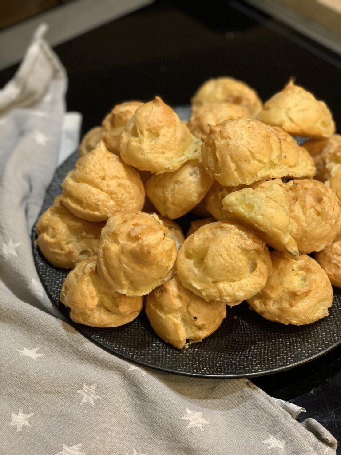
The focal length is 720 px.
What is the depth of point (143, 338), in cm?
43.5
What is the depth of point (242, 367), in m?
0.417
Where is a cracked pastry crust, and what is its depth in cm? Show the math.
Pixel: (224, 263)
Opposite edges: (177, 259), (270, 267)
Size in pixels = √((270 - 177)² + (267 - 259)²) = 93 px
True size ≈ 5.3 cm
Depth = focal length × true size / size in pixels = 720 × 5.3 / 93 = 41.0 cm
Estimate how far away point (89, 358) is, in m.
0.430
